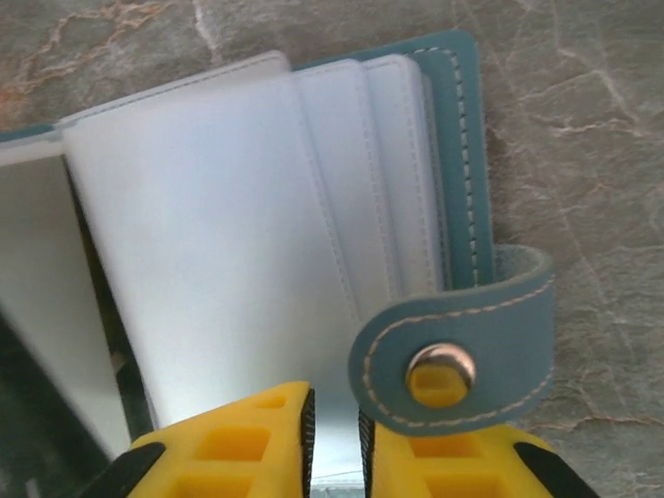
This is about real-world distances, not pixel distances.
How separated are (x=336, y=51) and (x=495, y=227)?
0.05 metres

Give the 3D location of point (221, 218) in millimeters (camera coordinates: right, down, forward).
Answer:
(-25, -6, 88)

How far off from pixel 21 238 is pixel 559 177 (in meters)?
0.13

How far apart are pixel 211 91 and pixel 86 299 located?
6.2 centimetres

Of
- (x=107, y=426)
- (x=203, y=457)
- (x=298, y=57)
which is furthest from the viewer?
(x=107, y=426)

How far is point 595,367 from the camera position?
3.39 inches

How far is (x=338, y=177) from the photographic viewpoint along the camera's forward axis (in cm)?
8.2

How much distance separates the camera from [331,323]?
89 millimetres

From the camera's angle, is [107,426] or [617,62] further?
[107,426]

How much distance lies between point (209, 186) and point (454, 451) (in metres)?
0.07

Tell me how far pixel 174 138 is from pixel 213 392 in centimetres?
5.9

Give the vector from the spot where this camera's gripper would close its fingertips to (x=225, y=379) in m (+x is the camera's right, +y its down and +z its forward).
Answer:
(-0.026, -0.004, 0.001)

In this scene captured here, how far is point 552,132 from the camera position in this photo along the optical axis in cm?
7.9

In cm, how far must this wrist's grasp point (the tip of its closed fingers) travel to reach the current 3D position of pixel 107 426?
6.5

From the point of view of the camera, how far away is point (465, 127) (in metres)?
0.08

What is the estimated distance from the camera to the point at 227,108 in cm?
8.3

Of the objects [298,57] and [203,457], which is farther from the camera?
[298,57]

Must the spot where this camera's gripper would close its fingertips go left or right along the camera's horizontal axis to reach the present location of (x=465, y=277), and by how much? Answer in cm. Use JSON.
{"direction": "right", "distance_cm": 2.6}

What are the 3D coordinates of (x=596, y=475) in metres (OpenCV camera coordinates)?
(0.059, 0.052, 0.091)

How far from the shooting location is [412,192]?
3.15 inches

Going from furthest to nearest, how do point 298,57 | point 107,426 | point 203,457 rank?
point 107,426 → point 298,57 → point 203,457

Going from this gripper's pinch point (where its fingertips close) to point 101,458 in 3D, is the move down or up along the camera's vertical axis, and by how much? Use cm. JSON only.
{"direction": "down", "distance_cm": 2.1}

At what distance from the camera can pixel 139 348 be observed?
0.10 m

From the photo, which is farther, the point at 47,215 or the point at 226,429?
the point at 47,215

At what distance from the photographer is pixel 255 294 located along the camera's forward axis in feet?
0.29

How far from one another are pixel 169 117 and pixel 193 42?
2.1cm

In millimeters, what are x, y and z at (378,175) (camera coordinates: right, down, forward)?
(8, -14, 81)
